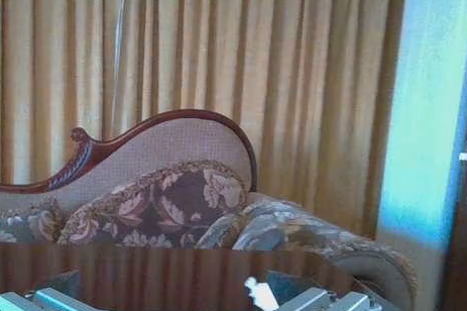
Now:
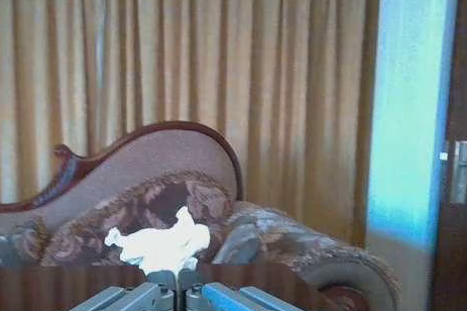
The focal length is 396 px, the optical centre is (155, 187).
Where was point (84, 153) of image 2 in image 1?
[99, 138]
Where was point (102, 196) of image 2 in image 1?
[118, 181]
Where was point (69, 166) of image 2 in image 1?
[85, 149]
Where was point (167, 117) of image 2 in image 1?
[183, 105]
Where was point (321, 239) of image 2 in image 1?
[341, 233]
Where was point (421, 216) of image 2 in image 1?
[435, 215]
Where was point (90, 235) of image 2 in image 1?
[105, 219]
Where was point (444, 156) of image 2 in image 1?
[464, 156]
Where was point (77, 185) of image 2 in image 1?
[92, 169]
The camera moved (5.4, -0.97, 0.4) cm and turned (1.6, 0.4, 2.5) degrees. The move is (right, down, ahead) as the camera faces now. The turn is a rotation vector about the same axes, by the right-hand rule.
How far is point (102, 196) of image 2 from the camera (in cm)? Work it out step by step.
Same point in image 1: (118, 181)
Lens distortion: small
Corrected for the turn = (118, 181) rotated by (-1.6, -0.4, -2.5) degrees = (115, 194)
Shift in x = 115 - 102 = 13 px
Pixels from centre = 115 - 155 = -40 px
Depth = (focal length * move right - pixels from centre * move ahead) / shift = (396 * 5.4 - (-40) * 0.4) / 13 = (2138.4 - (-16)) / 13 = 2154.4 / 13 = 165.7 cm
